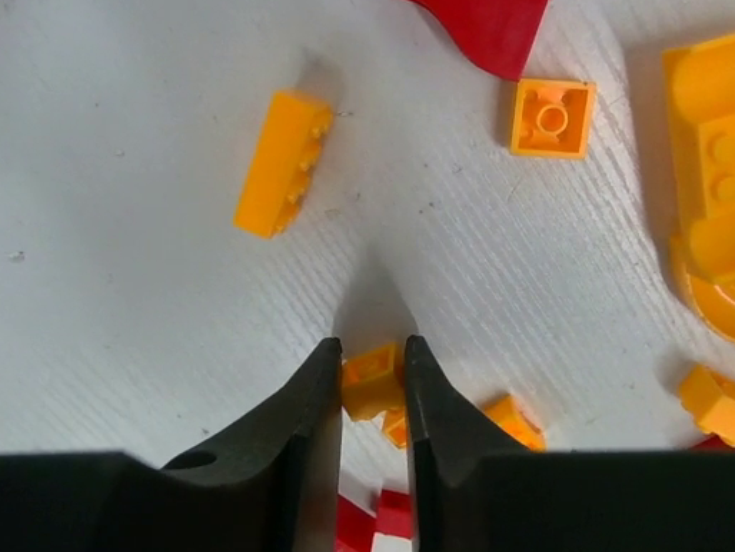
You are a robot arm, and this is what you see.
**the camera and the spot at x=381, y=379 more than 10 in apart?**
No.

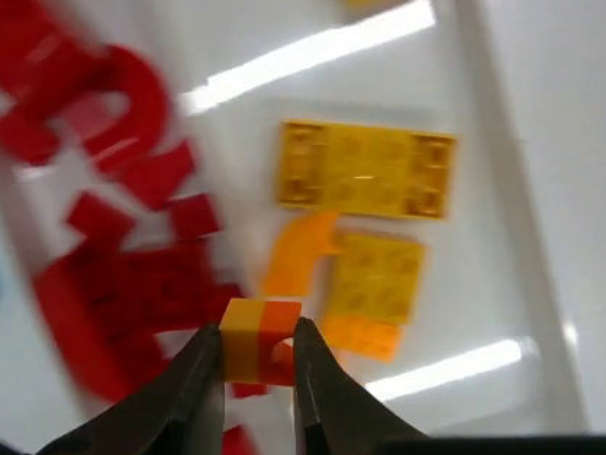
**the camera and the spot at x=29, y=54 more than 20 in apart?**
No.

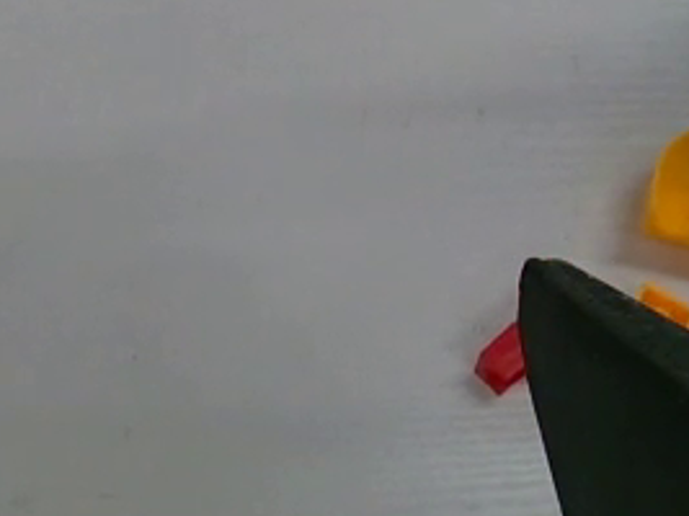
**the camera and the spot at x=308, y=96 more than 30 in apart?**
No.

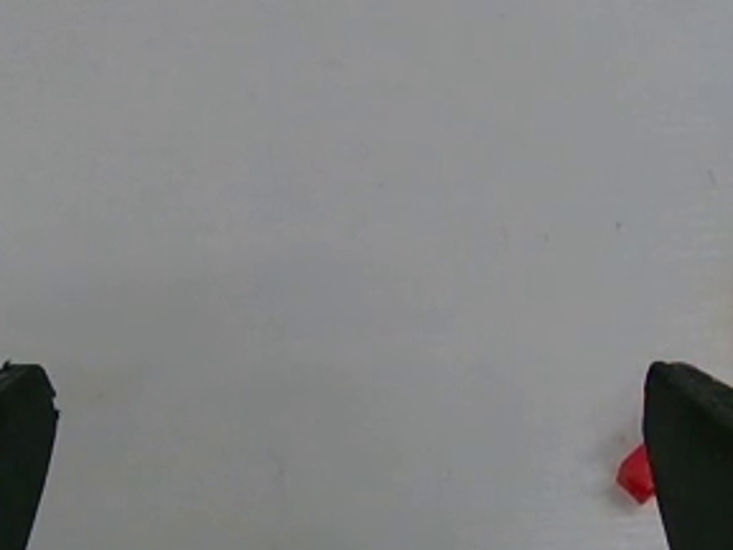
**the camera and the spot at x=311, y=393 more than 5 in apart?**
Yes.

